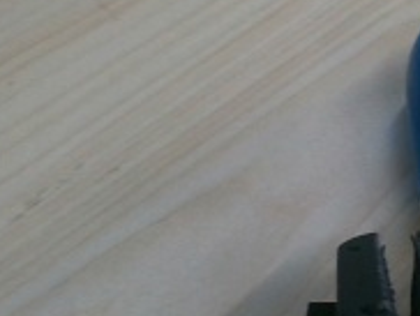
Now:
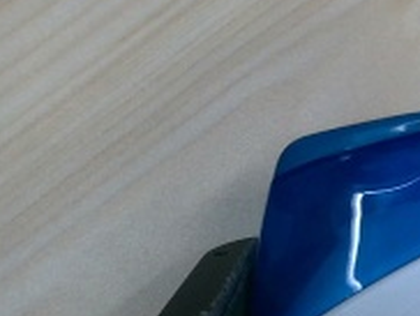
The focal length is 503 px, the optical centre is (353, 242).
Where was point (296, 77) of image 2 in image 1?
out of view
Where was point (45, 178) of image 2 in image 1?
[239, 83]
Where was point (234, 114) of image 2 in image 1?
[379, 40]
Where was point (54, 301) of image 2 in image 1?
[254, 169]
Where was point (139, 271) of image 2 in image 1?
[320, 147]
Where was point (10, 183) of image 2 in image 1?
[211, 86]
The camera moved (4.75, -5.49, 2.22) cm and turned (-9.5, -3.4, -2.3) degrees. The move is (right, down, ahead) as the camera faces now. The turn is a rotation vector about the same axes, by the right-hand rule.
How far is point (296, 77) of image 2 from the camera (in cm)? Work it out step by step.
Match in image 1: out of view, so can't triangulate
Depth by eye ≈ 11.9 cm
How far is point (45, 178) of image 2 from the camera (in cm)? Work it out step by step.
Match in image 1: (239, 83)
Lens distortion: small
With the camera's turn undone = (239, 83) rotated by (9.5, 3.4, 2.3) degrees = (272, -16)
Shift in x = 272 - 45 = 227 px
Pixels from centre = 272 - 353 = -81 px
Depth = (focal length * move right - pixels from centre * move ahead) / shift = (503 * 4.75 - (-81) * 2.22) / 227 = (2389.25 - (-179.82)) / 227 = 2569.07 / 227 = 11.3 cm
